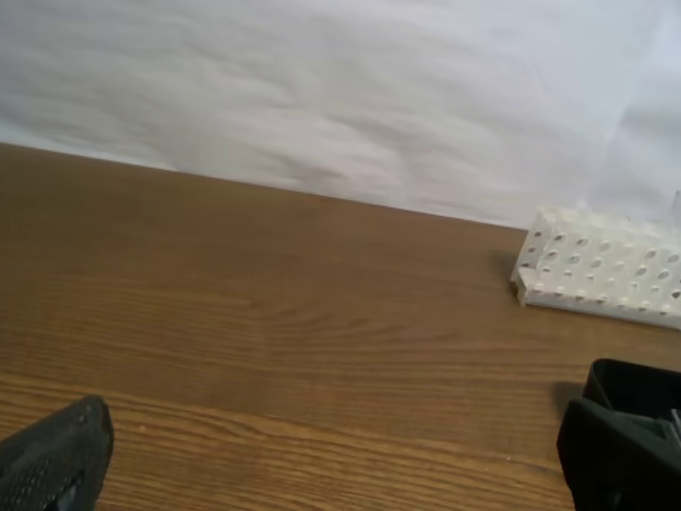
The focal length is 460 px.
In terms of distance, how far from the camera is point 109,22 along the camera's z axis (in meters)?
0.524

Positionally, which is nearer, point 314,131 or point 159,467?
point 159,467

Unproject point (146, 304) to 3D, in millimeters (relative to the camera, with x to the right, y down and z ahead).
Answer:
(-164, 42, 386)

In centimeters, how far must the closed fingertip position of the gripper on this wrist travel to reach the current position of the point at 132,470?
21.9

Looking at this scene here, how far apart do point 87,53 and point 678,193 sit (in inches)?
30.07

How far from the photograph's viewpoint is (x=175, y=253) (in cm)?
46.1

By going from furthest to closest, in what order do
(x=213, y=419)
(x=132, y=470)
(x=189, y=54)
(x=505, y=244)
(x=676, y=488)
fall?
1. (x=505, y=244)
2. (x=189, y=54)
3. (x=213, y=419)
4. (x=132, y=470)
5. (x=676, y=488)

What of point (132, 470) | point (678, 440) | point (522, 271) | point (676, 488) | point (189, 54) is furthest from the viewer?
point (189, 54)

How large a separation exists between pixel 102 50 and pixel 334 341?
1.478 ft

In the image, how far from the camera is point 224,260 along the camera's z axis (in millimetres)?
461

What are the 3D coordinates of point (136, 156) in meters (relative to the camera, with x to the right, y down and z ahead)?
(-0.272, -0.132, 0.608)

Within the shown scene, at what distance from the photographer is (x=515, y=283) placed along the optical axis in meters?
0.500

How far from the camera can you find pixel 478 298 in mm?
472

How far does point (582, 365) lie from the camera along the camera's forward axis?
404 millimetres

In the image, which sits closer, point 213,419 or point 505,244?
point 213,419

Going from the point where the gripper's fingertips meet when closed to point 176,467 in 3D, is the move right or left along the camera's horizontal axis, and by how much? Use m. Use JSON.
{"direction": "left", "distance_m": 0.094}

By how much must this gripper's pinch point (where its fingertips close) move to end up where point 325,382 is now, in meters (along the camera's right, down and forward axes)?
(-0.010, 0.058, 0.245)

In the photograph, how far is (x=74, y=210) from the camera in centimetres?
50.0

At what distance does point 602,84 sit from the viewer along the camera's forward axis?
54.5cm

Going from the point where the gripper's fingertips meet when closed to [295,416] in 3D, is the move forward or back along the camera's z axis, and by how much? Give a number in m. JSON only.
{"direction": "forward", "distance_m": 0.215}

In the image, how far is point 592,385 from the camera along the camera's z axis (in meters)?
0.337

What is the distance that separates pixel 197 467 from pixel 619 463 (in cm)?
24.9

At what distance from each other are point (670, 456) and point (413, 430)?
25.8 cm

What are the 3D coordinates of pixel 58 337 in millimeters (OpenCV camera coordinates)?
(-211, 61, 339)

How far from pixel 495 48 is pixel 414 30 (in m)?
0.096

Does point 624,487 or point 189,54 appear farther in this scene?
point 189,54

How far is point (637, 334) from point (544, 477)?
9.43 inches
